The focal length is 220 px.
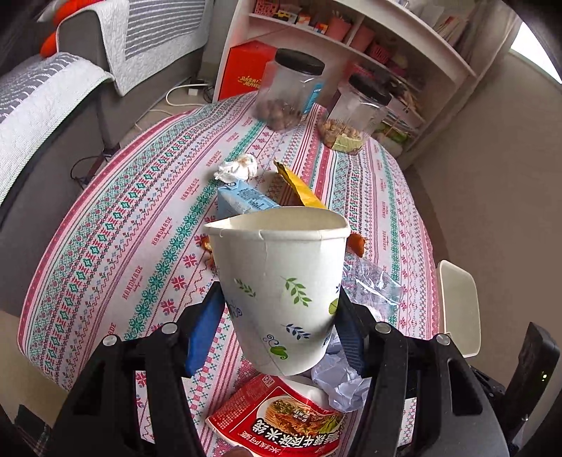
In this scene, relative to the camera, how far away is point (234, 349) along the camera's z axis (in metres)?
0.195

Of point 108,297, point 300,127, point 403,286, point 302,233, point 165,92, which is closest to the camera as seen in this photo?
point 302,233

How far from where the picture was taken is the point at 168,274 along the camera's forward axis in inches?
8.27

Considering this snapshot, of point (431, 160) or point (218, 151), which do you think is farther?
point (431, 160)

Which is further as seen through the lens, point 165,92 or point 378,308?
point 165,92

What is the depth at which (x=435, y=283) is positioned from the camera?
13.16 inches

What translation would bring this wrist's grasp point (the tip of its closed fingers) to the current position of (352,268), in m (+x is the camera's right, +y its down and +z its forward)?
(0.109, 0.017, 0.161)

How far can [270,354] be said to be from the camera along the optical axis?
0.315 ft

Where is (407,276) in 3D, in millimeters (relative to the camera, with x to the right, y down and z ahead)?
(226, 76, 318)

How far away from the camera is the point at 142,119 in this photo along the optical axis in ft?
2.102

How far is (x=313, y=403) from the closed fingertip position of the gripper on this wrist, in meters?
0.111

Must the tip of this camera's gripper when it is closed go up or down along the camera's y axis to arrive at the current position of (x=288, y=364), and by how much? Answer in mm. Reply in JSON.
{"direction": "down", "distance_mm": 34}

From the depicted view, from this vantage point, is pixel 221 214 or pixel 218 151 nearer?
pixel 221 214

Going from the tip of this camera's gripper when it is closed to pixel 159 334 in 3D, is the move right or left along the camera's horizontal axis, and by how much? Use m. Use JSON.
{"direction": "left", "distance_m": 0.045}

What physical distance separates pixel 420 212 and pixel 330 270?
107.8 centimetres

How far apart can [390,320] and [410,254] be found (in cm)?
14.7

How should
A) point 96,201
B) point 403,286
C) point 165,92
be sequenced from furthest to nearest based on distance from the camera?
point 165,92 → point 403,286 → point 96,201

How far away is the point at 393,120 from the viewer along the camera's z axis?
0.791m

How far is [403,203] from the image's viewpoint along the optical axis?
41.5 centimetres

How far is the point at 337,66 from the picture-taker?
3.032ft

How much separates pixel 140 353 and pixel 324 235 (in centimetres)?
8.4

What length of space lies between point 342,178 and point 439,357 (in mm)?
377

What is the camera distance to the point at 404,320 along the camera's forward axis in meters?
0.273

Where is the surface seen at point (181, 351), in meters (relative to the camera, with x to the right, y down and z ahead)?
(-0.035, 0.044, 0.066)

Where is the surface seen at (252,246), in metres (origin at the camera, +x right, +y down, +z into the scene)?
(-0.009, 0.005, 0.079)

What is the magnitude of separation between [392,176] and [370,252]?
240 millimetres

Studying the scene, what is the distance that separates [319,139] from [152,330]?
1.469ft
